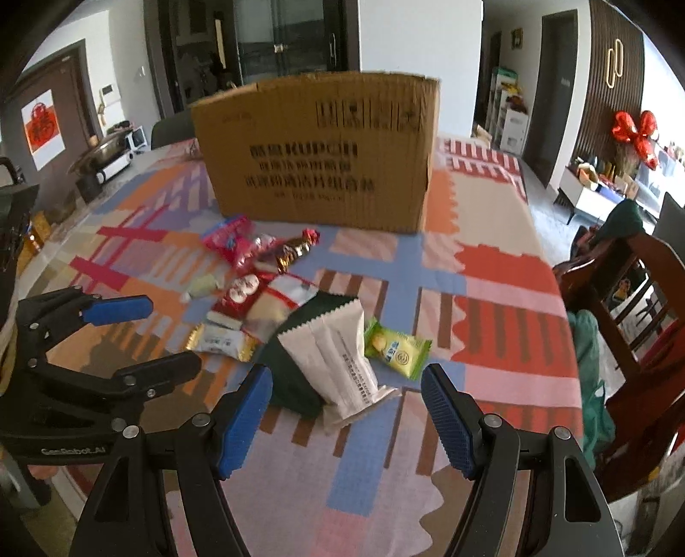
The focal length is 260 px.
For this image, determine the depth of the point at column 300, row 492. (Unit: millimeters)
118mm

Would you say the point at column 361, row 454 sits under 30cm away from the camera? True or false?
true

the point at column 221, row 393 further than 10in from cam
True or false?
false

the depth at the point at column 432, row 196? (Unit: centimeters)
30.7cm

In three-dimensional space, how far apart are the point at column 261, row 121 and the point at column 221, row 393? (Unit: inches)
8.6in

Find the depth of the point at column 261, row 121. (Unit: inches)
7.2in

